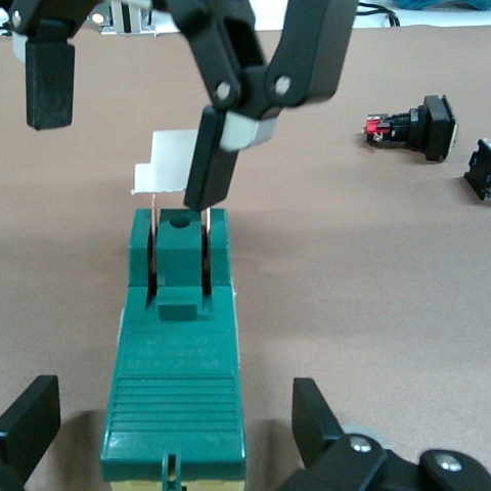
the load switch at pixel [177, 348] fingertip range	0.035 m
